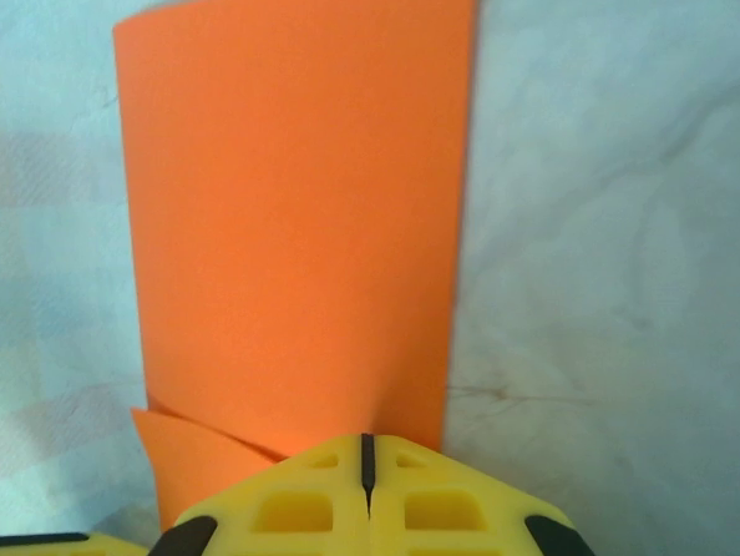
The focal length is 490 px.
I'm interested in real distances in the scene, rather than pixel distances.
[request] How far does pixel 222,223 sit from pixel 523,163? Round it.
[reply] The distance from pixel 523,163 to pixel 222,223 is 7 cm.
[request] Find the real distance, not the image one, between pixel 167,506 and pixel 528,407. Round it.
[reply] Measured point to point, pixel 167,506 and pixel 528,407 are 13 cm apart.
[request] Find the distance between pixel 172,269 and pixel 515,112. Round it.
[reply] A straight line from pixel 172,269 to pixel 515,112 would be 10 cm long.
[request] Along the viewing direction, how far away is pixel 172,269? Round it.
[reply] Pixel 172,269 sits 13 cm from the camera.
